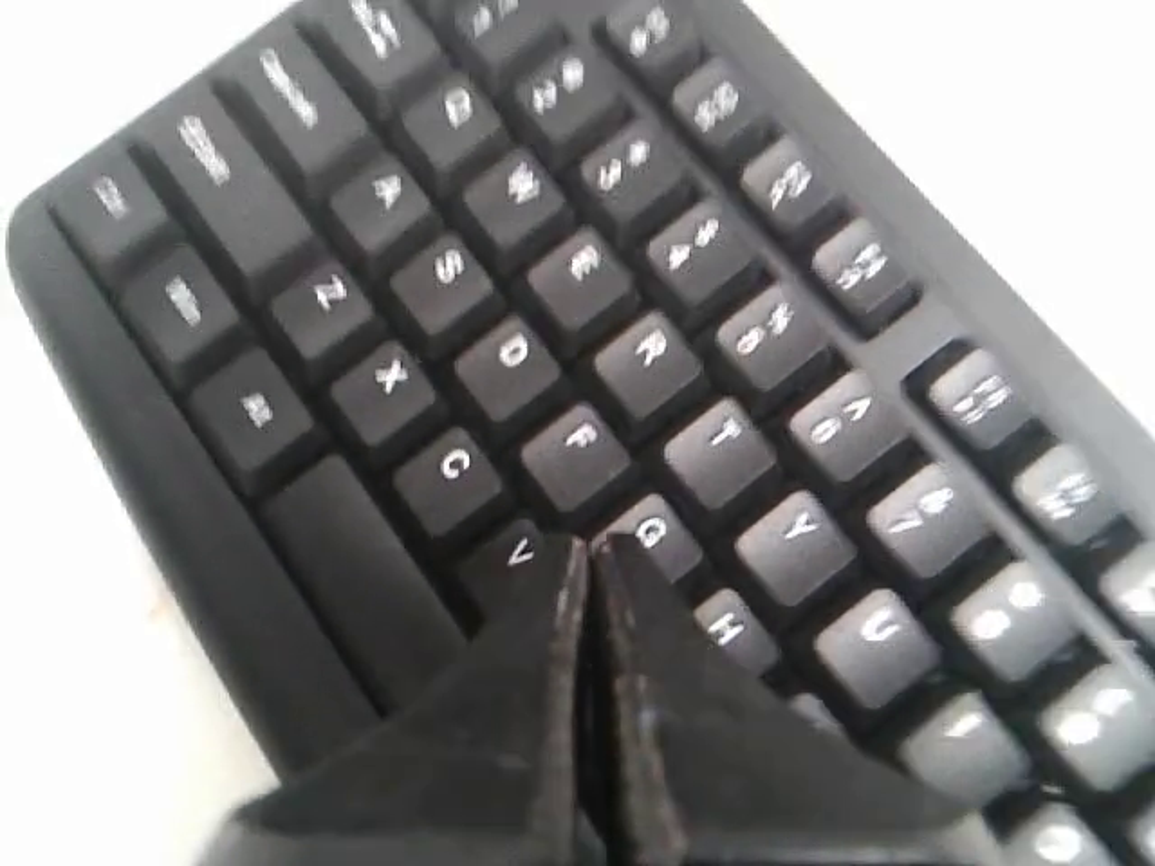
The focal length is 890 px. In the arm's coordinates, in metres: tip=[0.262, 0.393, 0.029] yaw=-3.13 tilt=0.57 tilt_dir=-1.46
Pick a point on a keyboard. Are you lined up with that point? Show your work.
Keyboard: at (443, 284)
Where the gripper would land: (591, 637)
Error right in the picture ≈ -0.026 m
Error up in the picture ≈ 0.059 m
Picture right, in the arm's axes = (cos(yaw), sin(yaw)) = (cos(-3.13), sin(-3.13)) = (-1.000, -0.012)
Picture up, in the arm's axes = (-sin(yaw), cos(yaw)) = (0.012, -1.000)
Move = error right * picture right + error up * picture up = -0.026 * (-1.000, -0.012) + 0.059 * (0.012, -1.000) = (0.027, -0.059) m
New position = tip + move = (0.262, 0.393) + (0.027, -0.059) = (0.289, 0.334) m
Distance to move = sqrt(0.027^2 + (-0.059)^2) = 0.065 m
Lined up (within 0.02 m)? 0.065 >= 0.02, so no
